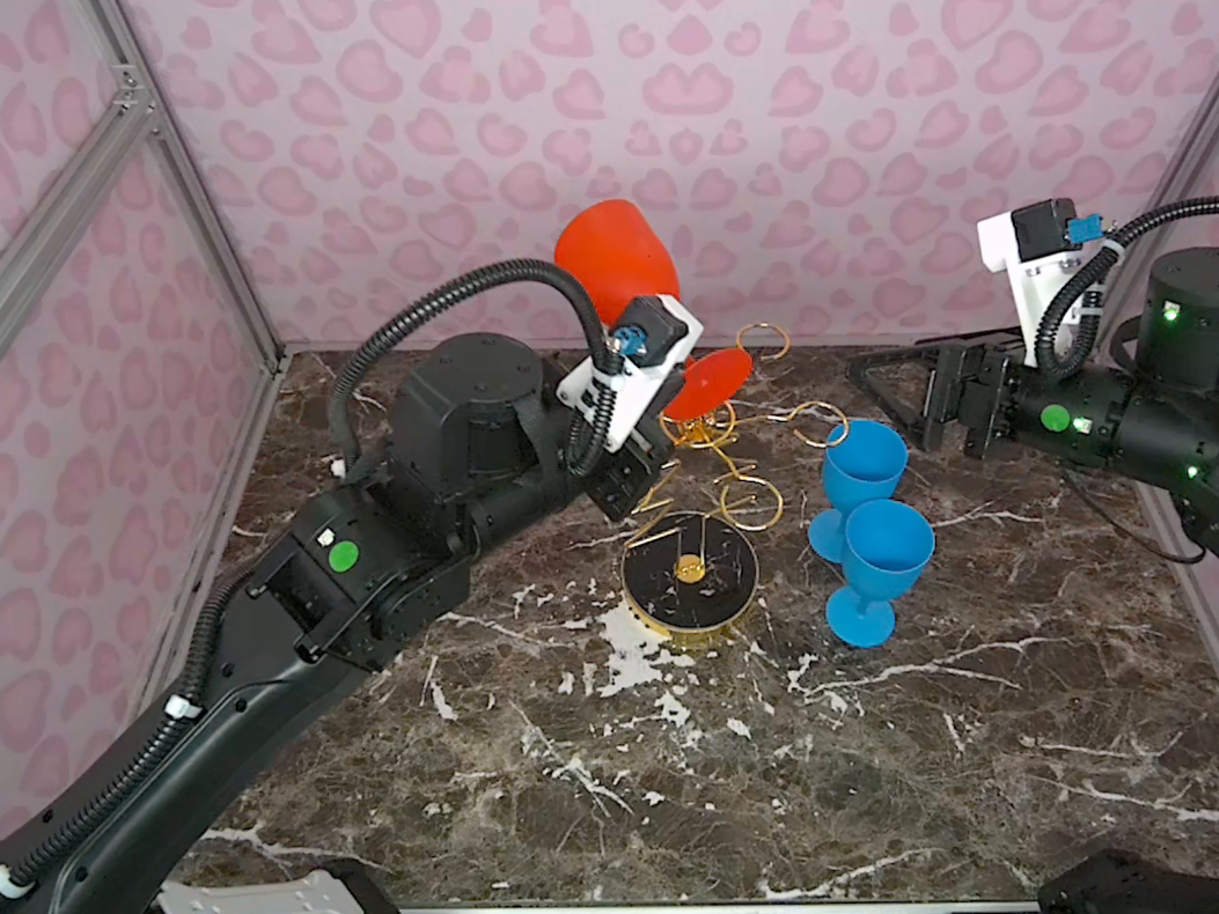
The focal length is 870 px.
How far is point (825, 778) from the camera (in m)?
0.850
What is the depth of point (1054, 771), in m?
0.858
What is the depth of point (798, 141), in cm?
102.9
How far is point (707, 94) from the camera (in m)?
0.987
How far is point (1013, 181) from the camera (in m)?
1.071
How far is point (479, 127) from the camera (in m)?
1.021
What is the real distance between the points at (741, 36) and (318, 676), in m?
0.798
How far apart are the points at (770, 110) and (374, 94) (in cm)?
45.3
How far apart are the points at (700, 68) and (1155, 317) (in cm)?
66.7
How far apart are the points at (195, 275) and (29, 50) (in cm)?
33.3
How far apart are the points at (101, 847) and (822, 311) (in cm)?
104.9
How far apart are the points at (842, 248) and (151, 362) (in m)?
0.864
